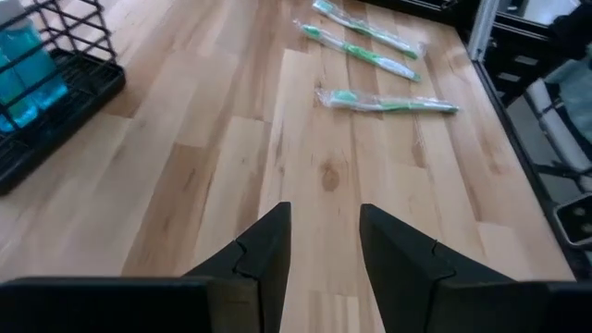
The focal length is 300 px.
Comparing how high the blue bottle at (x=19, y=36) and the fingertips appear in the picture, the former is higher.
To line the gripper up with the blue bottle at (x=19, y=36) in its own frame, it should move 20.2 cm to the left and 7.2 cm up.
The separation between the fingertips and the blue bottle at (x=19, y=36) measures 24.8 cm.
